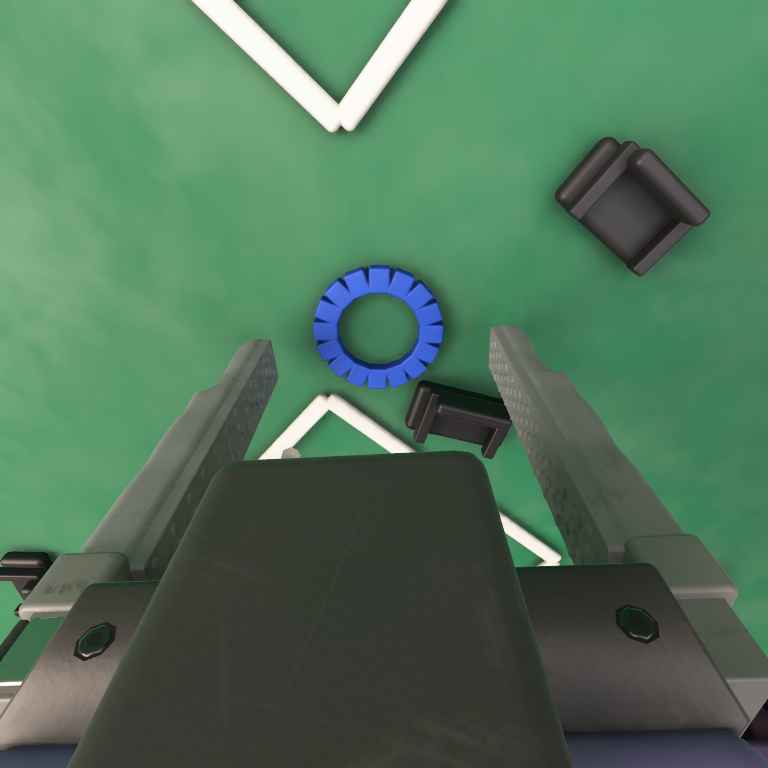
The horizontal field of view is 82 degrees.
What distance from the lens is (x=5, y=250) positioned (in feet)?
0.55

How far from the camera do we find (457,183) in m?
0.15

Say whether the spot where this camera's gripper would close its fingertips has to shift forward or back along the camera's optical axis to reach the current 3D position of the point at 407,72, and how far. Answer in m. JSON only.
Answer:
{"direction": "back", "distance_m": 0.029}

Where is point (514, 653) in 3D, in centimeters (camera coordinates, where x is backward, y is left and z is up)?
(-3.1, -0.9, -1.9)

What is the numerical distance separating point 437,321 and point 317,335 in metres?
0.05

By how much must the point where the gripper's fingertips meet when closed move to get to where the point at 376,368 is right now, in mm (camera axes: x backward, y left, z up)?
(-17, 2, -5)

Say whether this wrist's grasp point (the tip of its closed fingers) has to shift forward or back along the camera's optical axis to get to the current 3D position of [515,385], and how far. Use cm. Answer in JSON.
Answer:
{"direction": "back", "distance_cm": 3.6}

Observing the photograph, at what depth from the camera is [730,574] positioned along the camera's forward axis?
25.6 cm

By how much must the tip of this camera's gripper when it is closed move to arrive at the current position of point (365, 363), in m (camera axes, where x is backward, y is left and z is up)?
(-0.019, 0.007, -0.003)

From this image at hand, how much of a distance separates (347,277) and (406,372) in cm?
4.6

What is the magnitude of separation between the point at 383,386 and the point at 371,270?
0.05 metres

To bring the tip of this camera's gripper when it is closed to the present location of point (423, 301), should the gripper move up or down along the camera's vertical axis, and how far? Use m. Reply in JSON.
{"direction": "up", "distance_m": 0.020}

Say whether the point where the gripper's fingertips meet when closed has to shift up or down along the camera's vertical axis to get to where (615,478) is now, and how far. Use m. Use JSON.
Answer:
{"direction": "down", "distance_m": 0.031}

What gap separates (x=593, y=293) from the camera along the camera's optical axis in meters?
0.17

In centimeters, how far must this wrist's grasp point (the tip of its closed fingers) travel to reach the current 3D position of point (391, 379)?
2.1

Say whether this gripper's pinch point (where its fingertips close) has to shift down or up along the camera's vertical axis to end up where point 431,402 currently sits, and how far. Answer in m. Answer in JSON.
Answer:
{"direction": "down", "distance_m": 0.019}

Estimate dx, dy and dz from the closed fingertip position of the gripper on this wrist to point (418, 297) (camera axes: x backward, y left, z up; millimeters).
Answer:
(0, -14, 21)

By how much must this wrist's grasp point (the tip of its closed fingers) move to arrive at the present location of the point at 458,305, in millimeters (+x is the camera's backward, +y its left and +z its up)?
(-8, -31, 19)

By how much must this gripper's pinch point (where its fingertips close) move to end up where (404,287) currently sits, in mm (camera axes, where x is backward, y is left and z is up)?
(1, -9, 24)

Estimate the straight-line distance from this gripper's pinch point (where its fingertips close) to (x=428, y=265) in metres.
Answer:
0.04
